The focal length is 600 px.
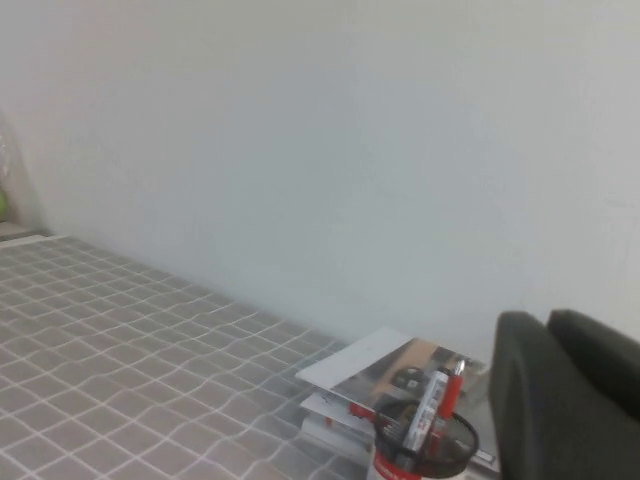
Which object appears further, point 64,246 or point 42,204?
point 42,204

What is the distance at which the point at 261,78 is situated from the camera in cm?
90.3

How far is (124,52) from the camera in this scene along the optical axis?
1.042 metres

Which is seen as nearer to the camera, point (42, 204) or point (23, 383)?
point (23, 383)

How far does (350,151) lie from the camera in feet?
2.795

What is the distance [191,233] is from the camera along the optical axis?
3.479 feet

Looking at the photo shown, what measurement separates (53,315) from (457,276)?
22.51 inches

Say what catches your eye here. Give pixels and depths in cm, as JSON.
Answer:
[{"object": "holder", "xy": [425, 439], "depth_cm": 52.0}]

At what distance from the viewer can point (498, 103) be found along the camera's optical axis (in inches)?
28.63

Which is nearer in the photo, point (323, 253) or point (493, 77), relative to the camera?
point (493, 77)

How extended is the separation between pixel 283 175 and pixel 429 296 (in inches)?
11.29

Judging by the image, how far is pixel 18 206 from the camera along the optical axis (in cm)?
132.3

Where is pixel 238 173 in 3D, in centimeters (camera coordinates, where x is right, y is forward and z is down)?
(-11.8, 97.3, -11.8)

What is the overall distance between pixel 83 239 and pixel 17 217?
0.216 m

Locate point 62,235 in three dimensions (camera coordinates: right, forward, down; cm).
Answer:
(-51.8, 126.4, -2.3)

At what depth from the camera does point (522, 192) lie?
2.424 ft

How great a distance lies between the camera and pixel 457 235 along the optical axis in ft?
2.615

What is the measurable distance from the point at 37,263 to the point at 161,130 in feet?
1.063
